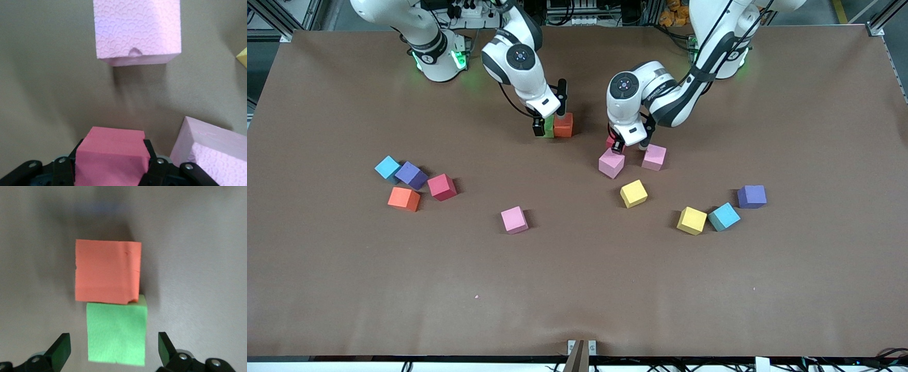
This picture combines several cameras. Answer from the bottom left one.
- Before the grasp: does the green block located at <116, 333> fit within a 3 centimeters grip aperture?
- Nope
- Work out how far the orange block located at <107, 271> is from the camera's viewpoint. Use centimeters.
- 14.0 centimeters
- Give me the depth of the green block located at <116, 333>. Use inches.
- 5.8 inches
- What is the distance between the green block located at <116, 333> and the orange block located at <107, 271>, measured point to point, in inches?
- 2.4 inches
